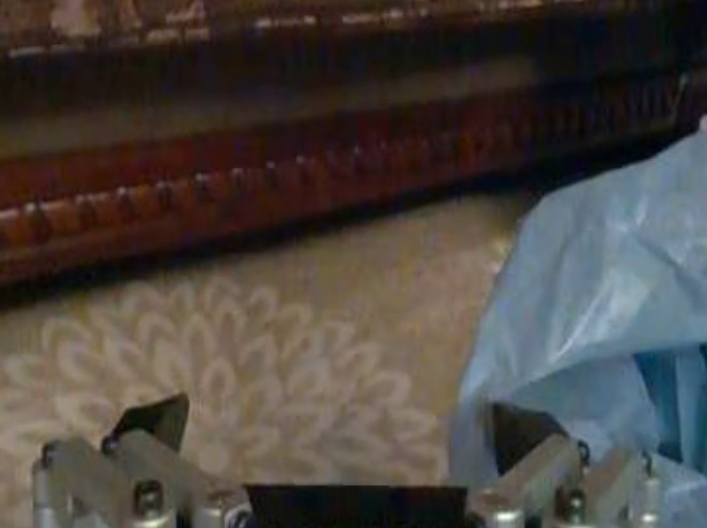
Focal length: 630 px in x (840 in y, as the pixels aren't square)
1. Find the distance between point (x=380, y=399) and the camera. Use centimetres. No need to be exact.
66 centimetres.
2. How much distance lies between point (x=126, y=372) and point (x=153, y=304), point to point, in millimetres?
92 millimetres.
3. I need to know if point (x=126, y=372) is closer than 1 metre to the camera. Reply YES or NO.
YES.
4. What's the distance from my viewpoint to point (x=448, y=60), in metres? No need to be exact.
0.79 metres.
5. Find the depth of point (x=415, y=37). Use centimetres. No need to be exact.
74 centimetres.
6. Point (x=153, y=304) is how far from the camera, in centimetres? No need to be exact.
69 centimetres.
